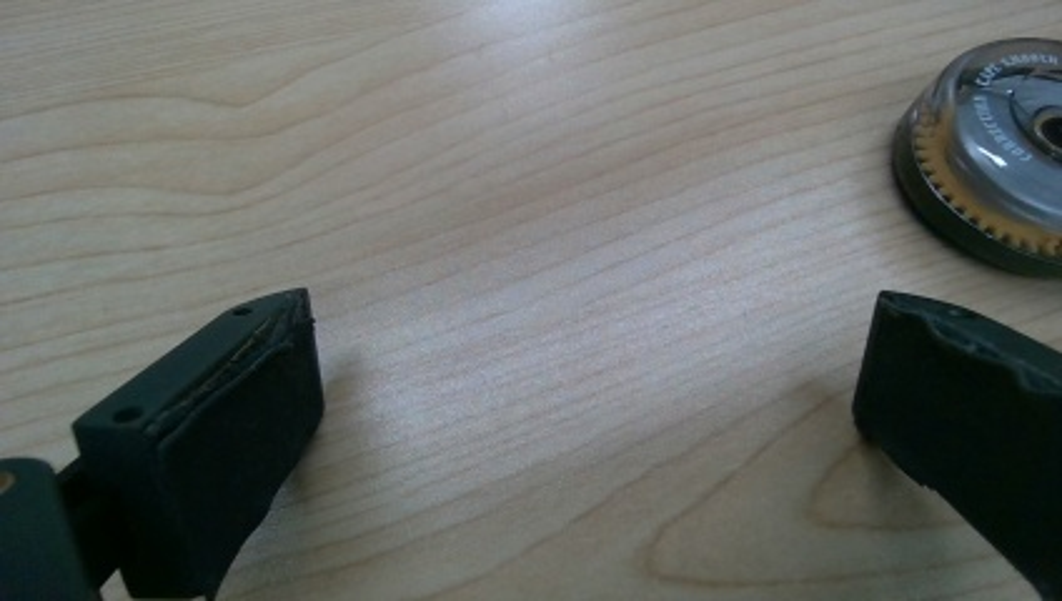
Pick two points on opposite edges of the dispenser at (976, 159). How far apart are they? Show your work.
Physical span ~ 4.3 cm
Opposite edges: (976, 46), (976, 259)
Apparent span = 259 - 46 = 213 px
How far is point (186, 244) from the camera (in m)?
0.110
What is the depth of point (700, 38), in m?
0.133
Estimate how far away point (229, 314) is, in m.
0.074
